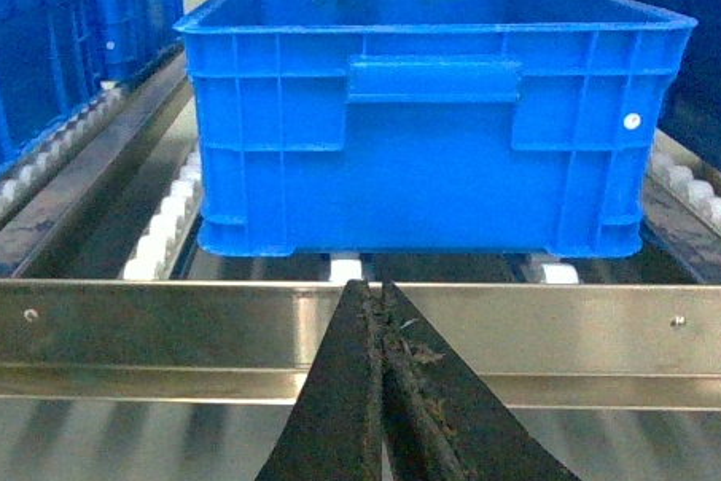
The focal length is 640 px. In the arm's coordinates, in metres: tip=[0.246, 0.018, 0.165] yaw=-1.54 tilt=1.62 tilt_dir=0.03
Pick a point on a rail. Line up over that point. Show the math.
Rail: at (18, 327)
Spot straight below the gripper: (355, 333)
Offset right in the picture ≈ -0.191 m
Offset up in the picture ≈ 0.244 m
Picture right, in the arm's axes = (cos(yaw), sin(yaw)) = (cos(-1.54), sin(-1.54)) = (0.031, -1.000)
Picture up, in the arm's axes = (-sin(yaw), cos(yaw)) = (1.000, 0.031)
Move = offset right * picture right + offset up * picture up = -0.191 * (0.031, -1.000) + 0.244 * (1.000, 0.031) = (0.238, 0.199) m
New position = tip + move = (0.246, 0.018) + (0.238, 0.199) = (0.484, 0.217) m
Distance to move = sqrt(0.238^2 + 0.199^2) = 0.310 m
Already lined up (within 0.02 m)? 0.310 >= 0.02, so no
